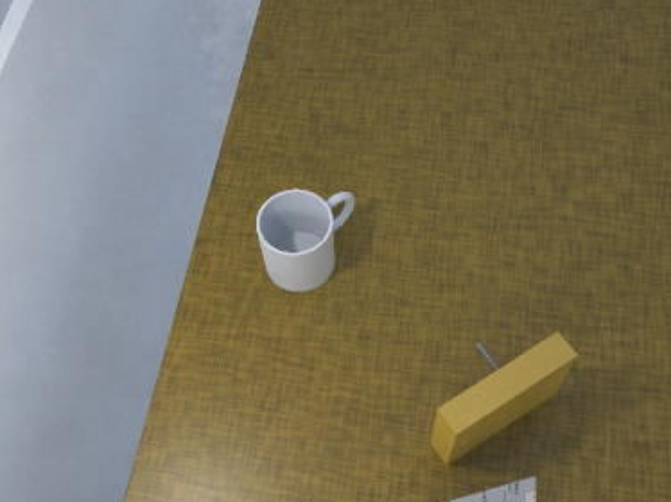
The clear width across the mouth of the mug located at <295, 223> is 7 centimetres.
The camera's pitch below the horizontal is 61 deg.
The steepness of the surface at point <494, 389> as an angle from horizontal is 0 deg.
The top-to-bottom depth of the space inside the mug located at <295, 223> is 8 centimetres.
